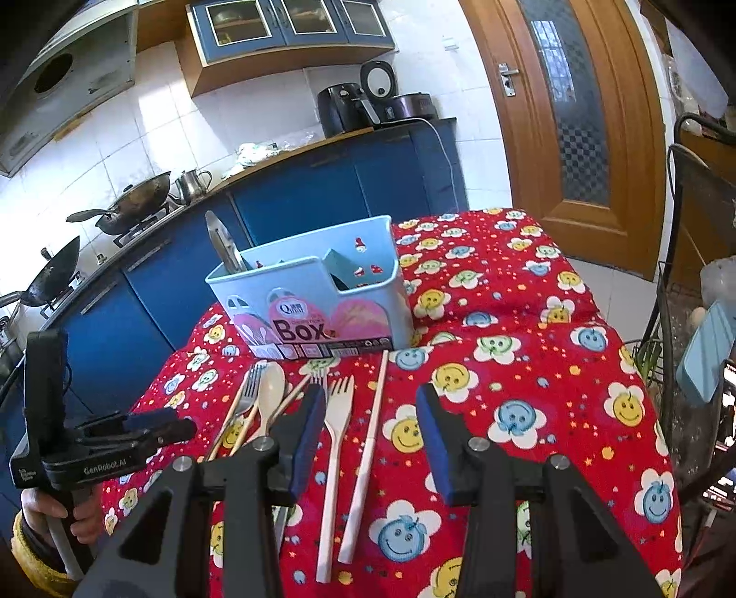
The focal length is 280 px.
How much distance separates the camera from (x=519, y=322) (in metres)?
0.255

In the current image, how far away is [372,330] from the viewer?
25.0cm

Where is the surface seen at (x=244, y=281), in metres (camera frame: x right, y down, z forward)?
(-0.112, -0.035, 0.237)

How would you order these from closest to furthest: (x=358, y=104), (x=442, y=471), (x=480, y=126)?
(x=442, y=471) → (x=358, y=104) → (x=480, y=126)

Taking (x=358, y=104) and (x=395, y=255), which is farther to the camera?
(x=358, y=104)

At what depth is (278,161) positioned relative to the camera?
722 millimetres

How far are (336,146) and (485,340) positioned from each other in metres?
0.927

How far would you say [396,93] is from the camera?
50.84 inches

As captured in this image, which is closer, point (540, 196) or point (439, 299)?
point (439, 299)

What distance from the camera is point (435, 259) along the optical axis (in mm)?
363

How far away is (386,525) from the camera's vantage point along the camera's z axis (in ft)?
0.435

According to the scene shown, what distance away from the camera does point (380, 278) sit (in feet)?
0.929

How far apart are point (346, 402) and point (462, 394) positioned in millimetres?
88

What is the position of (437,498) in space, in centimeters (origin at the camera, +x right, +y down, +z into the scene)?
(4.0, 10.5, 13.8)

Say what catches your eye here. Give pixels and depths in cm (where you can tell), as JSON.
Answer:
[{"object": "pale chopstick", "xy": [368, 456], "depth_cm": 17.2}, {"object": "light blue utensil box", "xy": [312, 299], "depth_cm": 23.6}, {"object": "beige spoon", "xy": [268, 398], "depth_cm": 23.5}, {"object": "table", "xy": [529, 377], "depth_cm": 18.4}, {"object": "wooden door", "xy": [570, 115]}, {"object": "wire rack", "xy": [690, 322]}]

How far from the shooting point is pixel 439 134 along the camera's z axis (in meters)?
1.197

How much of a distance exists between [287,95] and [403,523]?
5.458ft

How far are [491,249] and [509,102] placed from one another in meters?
1.225
